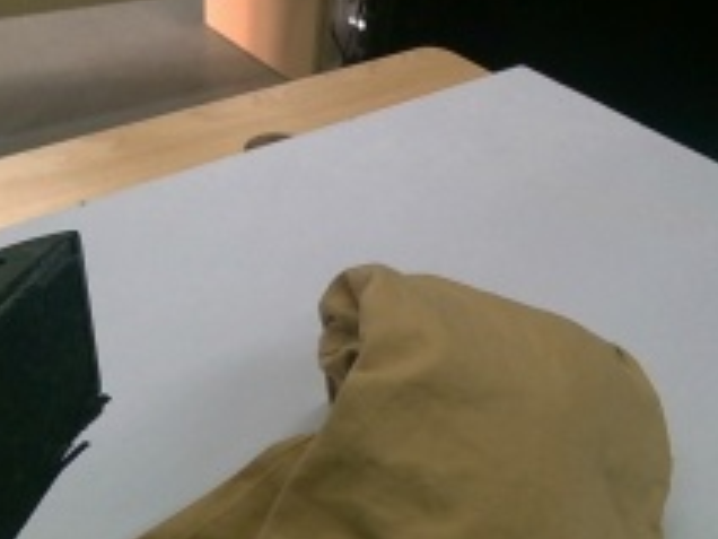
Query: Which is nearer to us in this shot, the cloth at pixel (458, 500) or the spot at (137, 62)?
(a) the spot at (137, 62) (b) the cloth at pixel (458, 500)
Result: b
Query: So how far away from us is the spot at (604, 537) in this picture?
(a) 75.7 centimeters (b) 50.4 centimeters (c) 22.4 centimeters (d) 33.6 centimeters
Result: c
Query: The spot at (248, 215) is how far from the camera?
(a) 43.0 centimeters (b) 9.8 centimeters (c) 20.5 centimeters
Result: a
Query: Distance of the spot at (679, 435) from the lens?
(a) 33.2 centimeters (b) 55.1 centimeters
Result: a
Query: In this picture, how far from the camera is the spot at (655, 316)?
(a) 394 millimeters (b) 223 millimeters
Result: a
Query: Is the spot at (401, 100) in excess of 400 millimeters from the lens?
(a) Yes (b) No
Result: a
